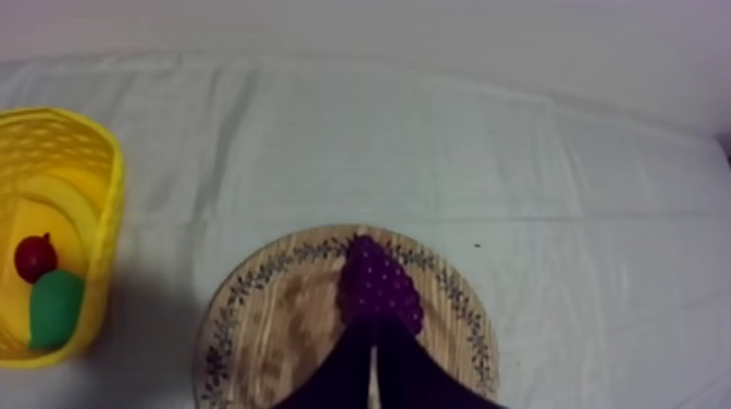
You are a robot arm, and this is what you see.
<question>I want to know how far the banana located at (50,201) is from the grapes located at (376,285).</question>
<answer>around 38.9 centimeters</answer>
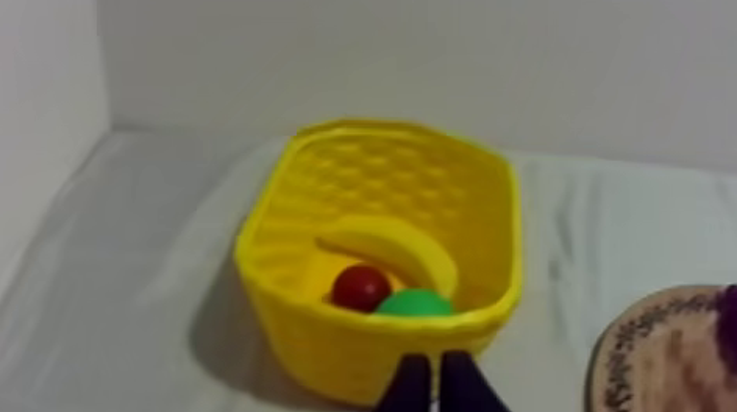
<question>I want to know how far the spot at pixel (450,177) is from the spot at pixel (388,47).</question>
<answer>around 21.3 centimeters</answer>
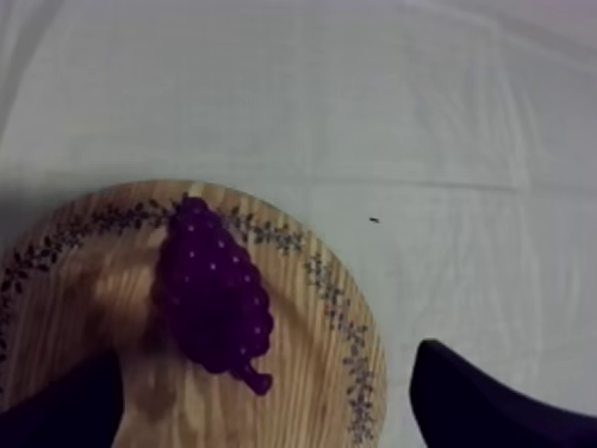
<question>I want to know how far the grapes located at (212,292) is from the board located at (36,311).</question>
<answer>around 13.9 centimeters</answer>
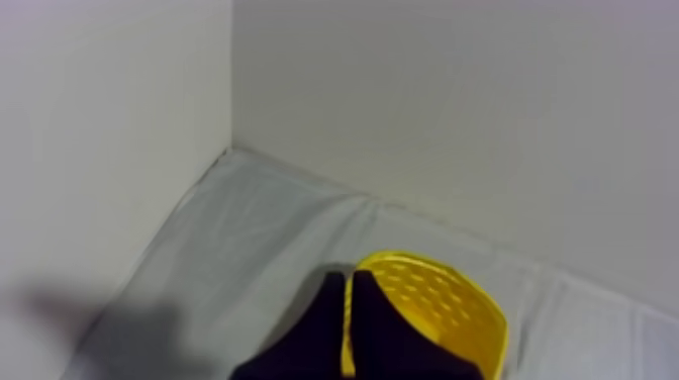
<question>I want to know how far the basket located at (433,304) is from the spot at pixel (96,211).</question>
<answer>around 42.8 centimeters</answer>
